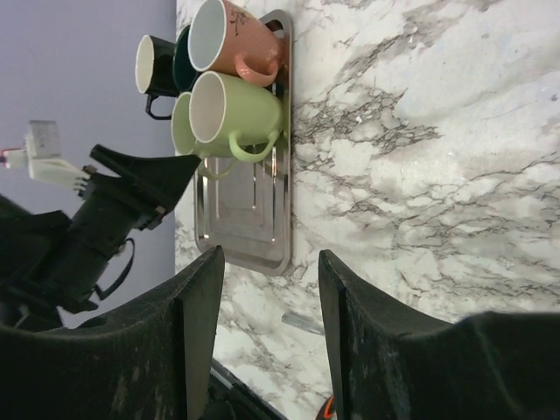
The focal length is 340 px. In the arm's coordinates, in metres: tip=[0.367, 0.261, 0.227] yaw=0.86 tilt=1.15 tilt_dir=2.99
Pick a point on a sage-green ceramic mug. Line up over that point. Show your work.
Sage-green ceramic mug: pixel (185, 143)
Where the gripper would land: (469, 236)
Offset right in the image ≈ -0.360 m
Offset up in the image ≈ 0.130 m
Image right, in the arm's axes = (cos(yaw), sin(yaw)) = (cos(0.86), sin(0.86)) = (0.652, 0.758)
Image up, in the arm's axes = (-sin(yaw), cos(yaw)) = (-0.758, 0.652)
Move = offset right · image right + offset up · image up = -0.360 · (0.652, 0.758) + 0.130 · (-0.758, 0.652) = (-0.333, -0.188) m
New position = tip + move = (0.367, 0.261) + (-0.333, -0.188) = (0.034, 0.073) m
Length of the move = √((-0.333)² + (-0.188)²) = 0.382 m
Lined up before moving (within 0.02 m)? 0.382 ≥ 0.02, so no
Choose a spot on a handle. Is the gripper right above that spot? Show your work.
Handle: pixel (249, 74)
Where the gripper would land: (469, 236)
Offset right in the image ≈ -0.188 m
Offset up in the image ≈ 0.176 m
Image right, in the arm's axes = (cos(yaw), sin(yaw)) = (cos(0.86), sin(0.86)) = (0.652, 0.758)
Image up, in the arm's axes = (-sin(yaw), cos(yaw)) = (-0.758, 0.652)
Move = offset right · image right + offset up · image up = -0.188 · (0.652, 0.758) + 0.176 · (-0.758, 0.652) = (-0.256, -0.028) m
New position = tip + move = (0.367, 0.261) + (-0.256, -0.028) = (0.111, 0.233) m
Length of the move = √((-0.256)² + (-0.028)²) = 0.258 m
Lined up (within 0.02 m)? 0.258 ≥ 0.02, so no
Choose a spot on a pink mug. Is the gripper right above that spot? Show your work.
Pink mug: pixel (230, 43)
Where the gripper would land: (469, 236)
Offset right in the image ≈ -0.199 m
Offset up in the image ≈ 0.209 m
Image right, in the arm's axes = (cos(yaw), sin(yaw)) = (cos(0.86), sin(0.86)) = (0.652, 0.758)
Image up, in the arm's axes = (-sin(yaw), cos(yaw)) = (-0.758, 0.652)
Move = offset right · image right + offset up · image up = -0.199 · (0.652, 0.758) + 0.209 · (-0.758, 0.652) = (-0.288, -0.015) m
New position = tip + move = (0.367, 0.261) + (-0.288, -0.015) = (0.079, 0.246) m
Length of the move = √((-0.288)² + (-0.015)²) = 0.288 m
Lined up (within 0.02 m)? 0.288 ≥ 0.02, so no
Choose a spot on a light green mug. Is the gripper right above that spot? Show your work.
Light green mug: pixel (236, 114)
Where the gripper would land: (469, 236)
Offset right in the image ≈ -0.203 m
Offset up in the image ≈ 0.134 m
Image right, in the arm's axes = (cos(yaw), sin(yaw)) = (cos(0.86), sin(0.86)) = (0.652, 0.758)
Image up, in the arm's axes = (-sin(yaw), cos(yaw)) = (-0.758, 0.652)
Move = offset right · image right + offset up · image up = -0.203 · (0.652, 0.758) + 0.134 · (-0.758, 0.652) = (-0.234, -0.067) m
New position = tip + move = (0.367, 0.261) + (-0.234, -0.067) = (0.133, 0.194) m
Length of the move = √((-0.234)² + (-0.067)²) = 0.243 m
Lined up (within 0.02 m)? 0.243 ≥ 0.02, so no
